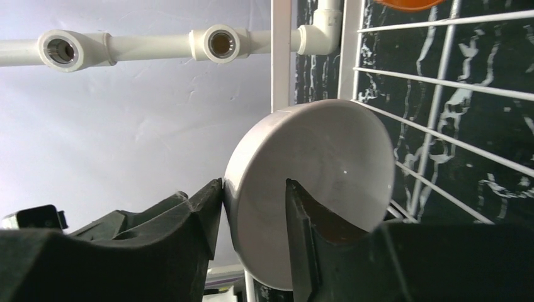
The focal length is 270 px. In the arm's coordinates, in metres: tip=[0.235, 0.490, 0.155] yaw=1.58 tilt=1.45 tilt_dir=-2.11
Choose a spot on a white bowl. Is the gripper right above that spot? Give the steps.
White bowl: at (319, 143)
Where the gripper would land: (469, 171)
Error right in the image ≈ -0.029 m
Error up in the image ≈ 0.014 m
Image right, in the arm's axes = (cos(yaw), sin(yaw)) = (cos(1.58), sin(1.58)) = (-0.009, 1.000)
Image up, in the arm's axes = (-sin(yaw), cos(yaw)) = (-1.000, -0.009)
Move = error right * image right + error up * image up = -0.029 * (-0.009, 1.000) + 0.014 * (-1.000, -0.009) = (-0.014, -0.029) m
New position = tip + move = (0.235, 0.490) + (-0.014, -0.029) = (0.221, 0.461) m
Length of the move = sqrt((-0.014)^2 + (-0.029)^2) = 0.032 m
Lined up (within 0.02 m)? 0.032 >= 0.02, so no
